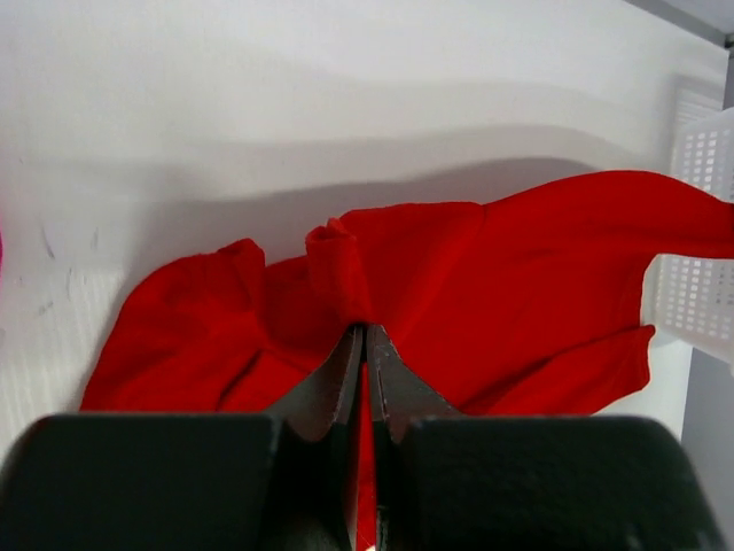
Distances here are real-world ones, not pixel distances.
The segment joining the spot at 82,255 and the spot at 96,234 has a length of 13 millimetres.
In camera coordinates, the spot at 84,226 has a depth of 225 millimetres.
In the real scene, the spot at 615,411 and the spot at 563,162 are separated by 361 millimetres, point to point.
